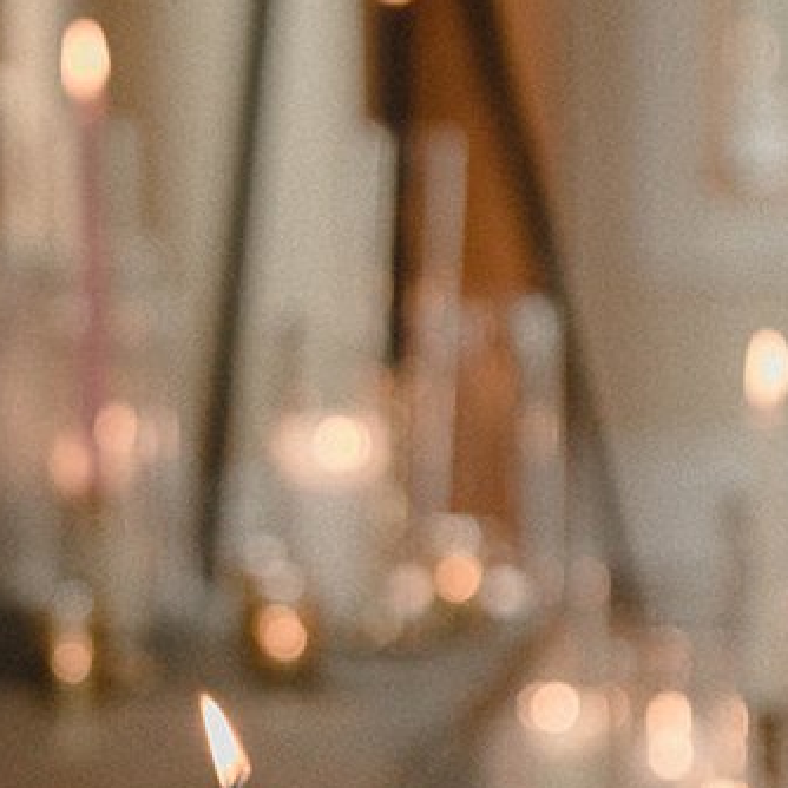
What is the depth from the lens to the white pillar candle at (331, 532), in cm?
278.3
